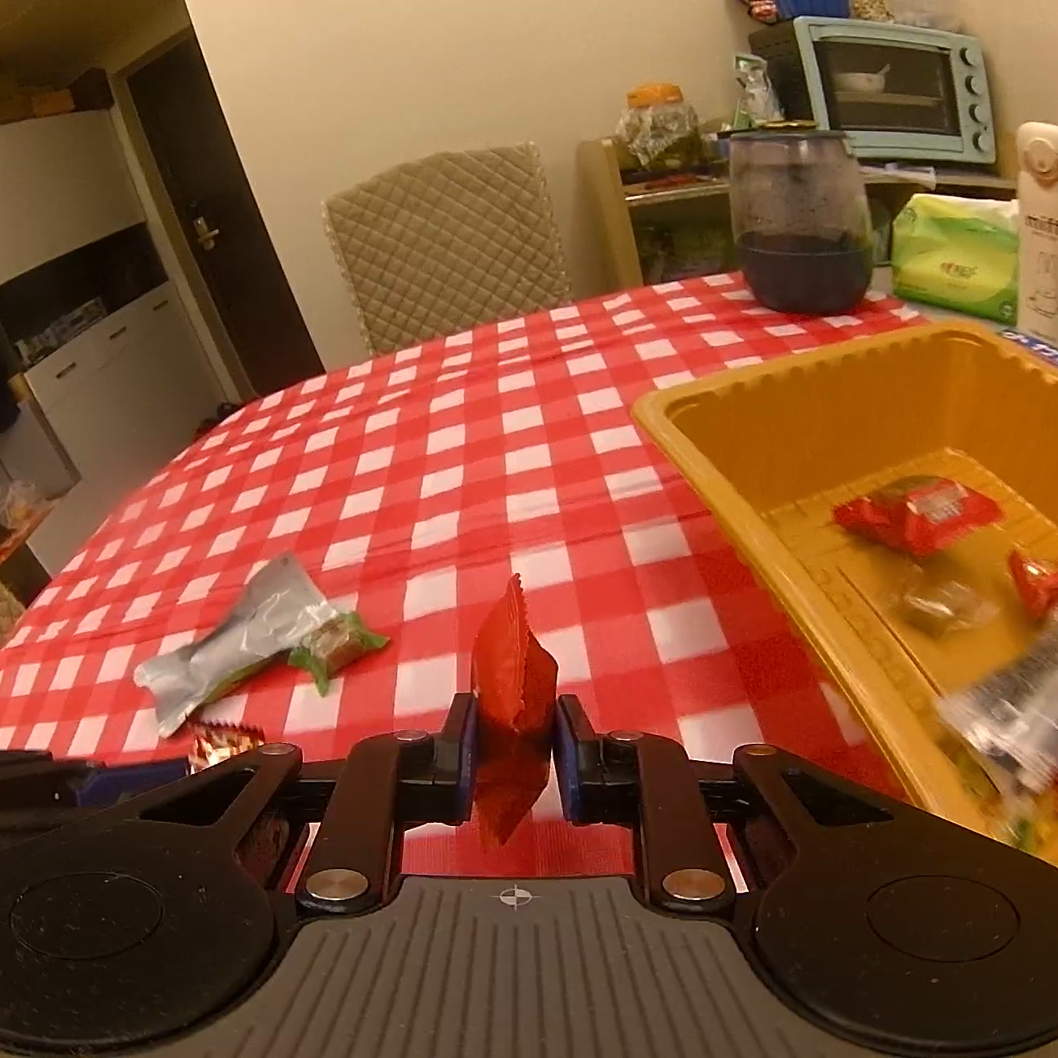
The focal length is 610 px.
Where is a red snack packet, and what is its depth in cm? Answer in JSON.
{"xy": [513, 684], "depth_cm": 12.0}
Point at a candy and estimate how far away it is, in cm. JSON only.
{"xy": [338, 648], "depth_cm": 26.5}
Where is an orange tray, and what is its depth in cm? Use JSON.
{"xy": [720, 481], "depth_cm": 19.6}
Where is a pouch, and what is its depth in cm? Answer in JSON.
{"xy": [240, 644], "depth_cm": 27.4}
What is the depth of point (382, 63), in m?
0.957
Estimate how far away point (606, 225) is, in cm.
104.5
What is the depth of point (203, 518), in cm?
44.2
